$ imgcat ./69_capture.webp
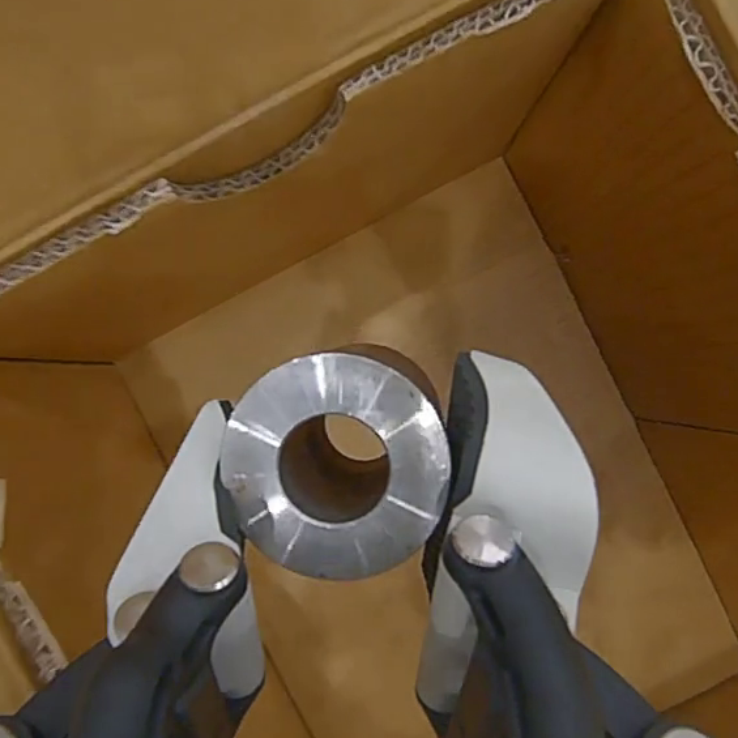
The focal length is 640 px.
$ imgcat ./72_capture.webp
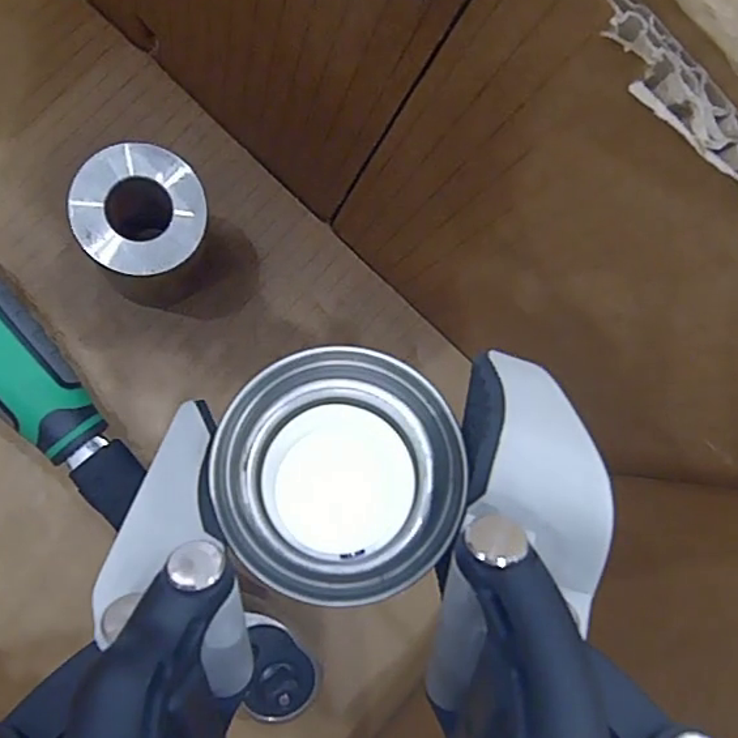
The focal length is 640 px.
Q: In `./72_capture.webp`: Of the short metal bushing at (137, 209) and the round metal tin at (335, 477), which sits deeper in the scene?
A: That would be the short metal bushing.
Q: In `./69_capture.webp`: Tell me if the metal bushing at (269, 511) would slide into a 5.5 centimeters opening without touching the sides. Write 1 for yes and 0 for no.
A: 1
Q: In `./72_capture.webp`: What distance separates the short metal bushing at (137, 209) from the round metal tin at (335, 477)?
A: 13.3 centimeters or so.
